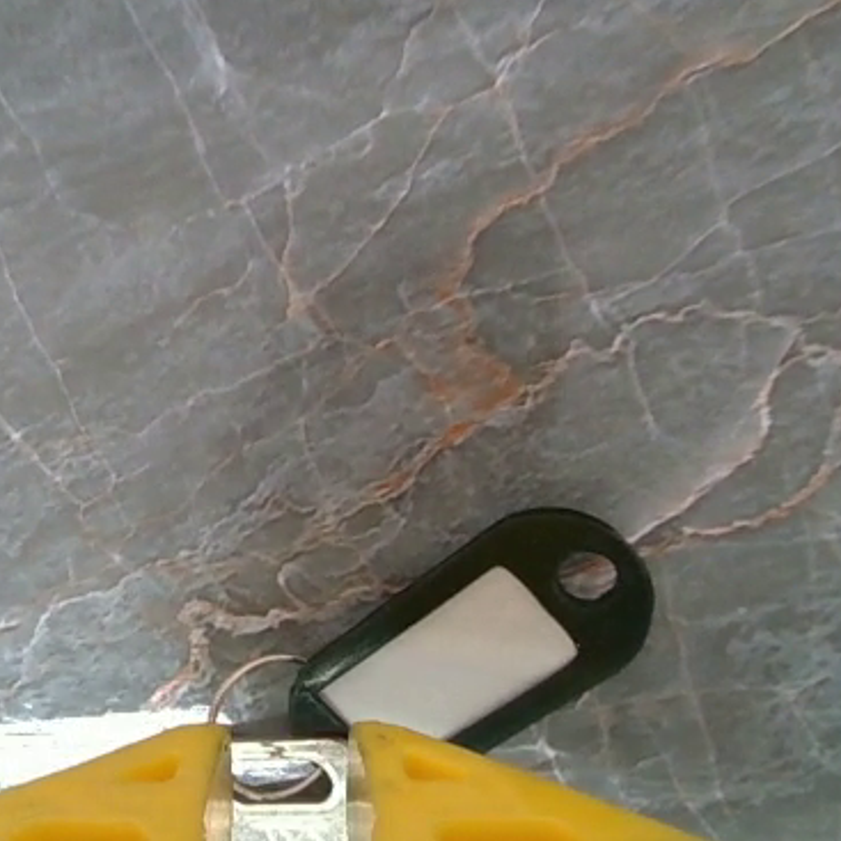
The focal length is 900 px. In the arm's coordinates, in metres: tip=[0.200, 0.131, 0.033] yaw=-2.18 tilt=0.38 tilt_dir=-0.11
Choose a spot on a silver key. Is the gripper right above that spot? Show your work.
Silver key: at (292, 796)
Where the gripper would land: (323, 684)
Gap right in the picture ≈ -0.003 m
Gap up in the picture ≈ -0.015 m
Picture right, in the arm's axes = (cos(yaw), sin(yaw)) = (cos(-2.18), sin(-2.18)) = (-0.572, -0.820)
Picture up, in the arm's axes = (-sin(yaw), cos(yaw)) = (0.820, -0.572)
Move = gap right · picture right + gap up · picture up = -0.003 · (-0.572, -0.820) + (-0.015) · (0.820, -0.572) = (-0.011, 0.011) m
Target = tip + move = (0.200, 0.131) + (-0.011, 0.011) = (0.189, 0.142) m
Distance to move = √((-0.011)² + 0.011²) = 0.016 m
Lined up (within 0.02 m)? 0.016 < 0.02, so yes
